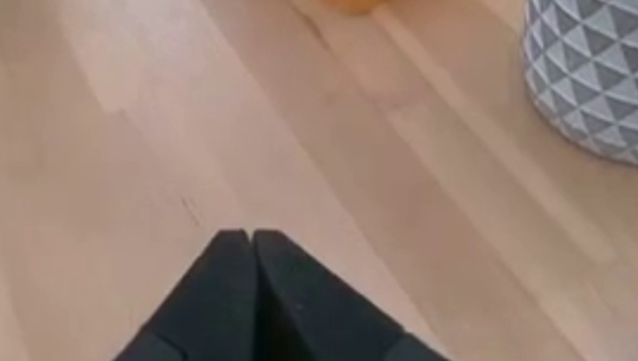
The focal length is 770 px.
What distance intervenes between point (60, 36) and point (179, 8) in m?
0.091

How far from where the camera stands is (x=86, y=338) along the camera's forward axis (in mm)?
401

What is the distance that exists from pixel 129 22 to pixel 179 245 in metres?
0.196

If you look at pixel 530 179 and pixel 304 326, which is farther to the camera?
pixel 530 179

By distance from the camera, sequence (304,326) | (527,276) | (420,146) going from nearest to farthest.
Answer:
(304,326) → (527,276) → (420,146)

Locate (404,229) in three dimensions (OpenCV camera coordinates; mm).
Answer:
(41, 25, 415)

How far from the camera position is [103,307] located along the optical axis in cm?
41.0

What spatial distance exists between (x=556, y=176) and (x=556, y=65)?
61 millimetres

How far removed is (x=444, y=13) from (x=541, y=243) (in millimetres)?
167

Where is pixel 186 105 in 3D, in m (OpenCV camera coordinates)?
(-0.086, -0.048, 0.485)

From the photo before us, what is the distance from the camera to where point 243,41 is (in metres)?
0.510

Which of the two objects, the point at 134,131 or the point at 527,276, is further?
the point at 134,131

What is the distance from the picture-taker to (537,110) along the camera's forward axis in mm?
444

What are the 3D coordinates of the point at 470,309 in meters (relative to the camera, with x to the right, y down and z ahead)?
(0.069, 0.061, 0.385)

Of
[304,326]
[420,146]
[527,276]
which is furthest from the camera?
[420,146]

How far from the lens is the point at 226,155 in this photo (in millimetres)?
458

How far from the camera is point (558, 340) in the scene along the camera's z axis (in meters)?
0.372

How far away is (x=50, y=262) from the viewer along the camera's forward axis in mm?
432

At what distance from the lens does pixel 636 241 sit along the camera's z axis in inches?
15.53

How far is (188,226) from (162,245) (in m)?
0.018

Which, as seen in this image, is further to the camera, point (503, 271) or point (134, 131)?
point (134, 131)

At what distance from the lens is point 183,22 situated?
1.736 feet

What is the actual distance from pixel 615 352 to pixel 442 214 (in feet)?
0.328
